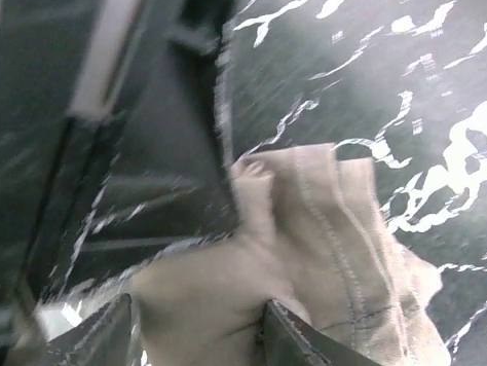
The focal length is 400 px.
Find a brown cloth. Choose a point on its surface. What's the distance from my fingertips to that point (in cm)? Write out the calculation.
Where the fingertips would meet: at (189, 293), depth ≈ 14.9 cm
Brown cloth: at (311, 247), depth ≈ 15.3 cm
Forward = object depth − fingertip depth = 15.3 − 14.9 = 0.4 cm
Right of the fingertips ≈ 4.7 cm
Down from the fingertips ≈ -1.7 cm
Distance = √(forward² + right² + down²) = √(0.4² + 4.7² + (-1.7)²) = 5.0 cm
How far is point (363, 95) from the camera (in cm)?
17.5
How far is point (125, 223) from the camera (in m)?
0.09
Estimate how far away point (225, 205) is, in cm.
12.4
